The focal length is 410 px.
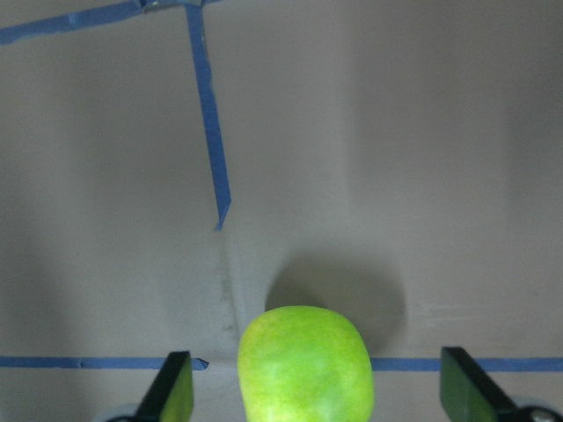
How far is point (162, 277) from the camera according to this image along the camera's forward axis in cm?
28.1

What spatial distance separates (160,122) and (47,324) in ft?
0.61

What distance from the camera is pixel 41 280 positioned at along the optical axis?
30.2cm

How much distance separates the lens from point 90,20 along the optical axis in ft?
0.79

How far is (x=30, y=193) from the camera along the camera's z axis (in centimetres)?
28.3

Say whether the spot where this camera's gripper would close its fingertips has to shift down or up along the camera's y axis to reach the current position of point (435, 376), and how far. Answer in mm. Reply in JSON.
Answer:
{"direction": "down", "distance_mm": 48}

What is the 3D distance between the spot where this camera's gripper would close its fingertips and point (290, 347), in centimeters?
5.8

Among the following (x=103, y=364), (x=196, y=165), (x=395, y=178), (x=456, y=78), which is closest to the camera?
(x=456, y=78)

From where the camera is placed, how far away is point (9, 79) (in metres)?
0.26

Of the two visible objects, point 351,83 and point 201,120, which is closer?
point 351,83

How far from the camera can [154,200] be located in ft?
0.88

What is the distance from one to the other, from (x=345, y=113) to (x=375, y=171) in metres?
0.04

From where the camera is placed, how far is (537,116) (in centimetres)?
21.2

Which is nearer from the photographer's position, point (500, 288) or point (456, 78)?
point (456, 78)

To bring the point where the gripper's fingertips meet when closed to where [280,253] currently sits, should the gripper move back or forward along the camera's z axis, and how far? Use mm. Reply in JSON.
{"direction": "forward", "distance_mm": 100}

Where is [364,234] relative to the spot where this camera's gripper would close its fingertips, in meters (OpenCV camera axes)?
(0.037, -0.045, 0.086)

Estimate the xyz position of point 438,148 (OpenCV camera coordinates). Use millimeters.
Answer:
(86, -36, 226)

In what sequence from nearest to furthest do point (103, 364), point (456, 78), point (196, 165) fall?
point (456, 78), point (196, 165), point (103, 364)

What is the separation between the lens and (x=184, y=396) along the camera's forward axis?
0.14 m

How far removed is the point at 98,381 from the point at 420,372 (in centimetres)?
24.1

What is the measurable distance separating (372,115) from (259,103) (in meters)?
0.07

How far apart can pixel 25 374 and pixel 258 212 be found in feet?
0.81

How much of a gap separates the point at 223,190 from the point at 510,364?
0.21 meters

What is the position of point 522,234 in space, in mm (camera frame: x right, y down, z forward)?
(135, 12, 229)

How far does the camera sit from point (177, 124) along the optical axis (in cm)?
25.0

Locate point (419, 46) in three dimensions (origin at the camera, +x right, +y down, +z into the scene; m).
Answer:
(0.071, -0.087, 0.214)
